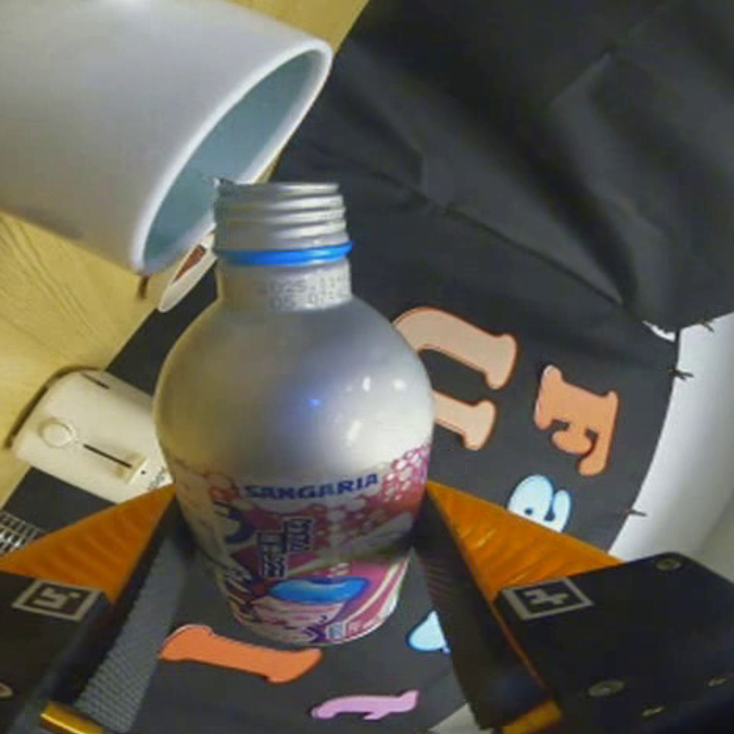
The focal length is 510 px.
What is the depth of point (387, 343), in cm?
10.7
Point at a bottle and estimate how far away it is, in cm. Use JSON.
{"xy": [294, 382], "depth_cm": 9.7}
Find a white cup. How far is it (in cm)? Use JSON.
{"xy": [63, 84], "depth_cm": 7.2}
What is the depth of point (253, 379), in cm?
9.8
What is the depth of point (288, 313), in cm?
10.3
